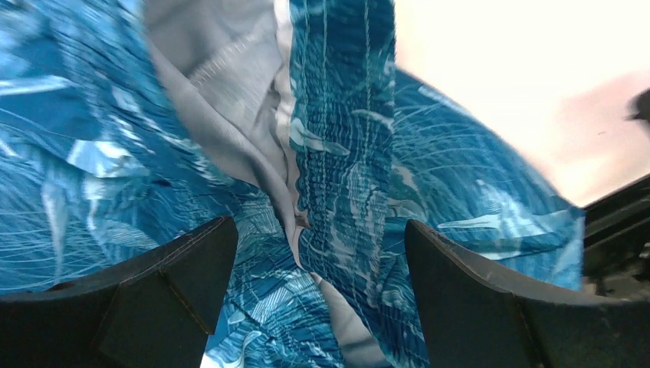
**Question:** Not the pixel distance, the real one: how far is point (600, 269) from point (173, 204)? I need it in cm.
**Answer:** 29

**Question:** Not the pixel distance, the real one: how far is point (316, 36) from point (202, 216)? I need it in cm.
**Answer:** 10

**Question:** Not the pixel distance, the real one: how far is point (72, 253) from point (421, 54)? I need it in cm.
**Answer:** 20

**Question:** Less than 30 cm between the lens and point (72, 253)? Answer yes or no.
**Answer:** yes

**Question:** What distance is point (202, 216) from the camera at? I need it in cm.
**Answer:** 16

